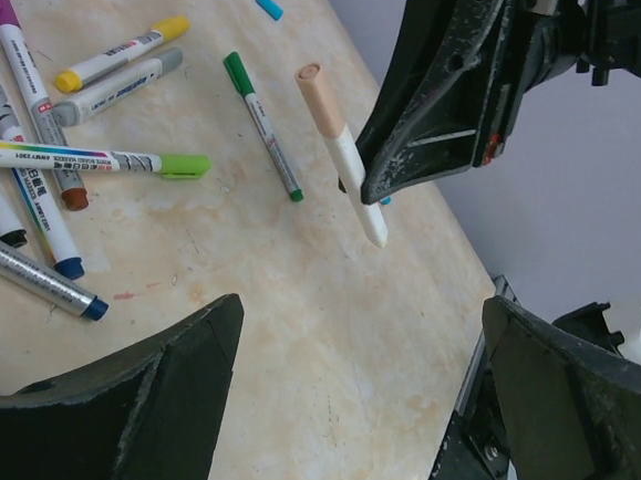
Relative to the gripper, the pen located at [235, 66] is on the left.
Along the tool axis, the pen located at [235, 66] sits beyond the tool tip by 0.27m.
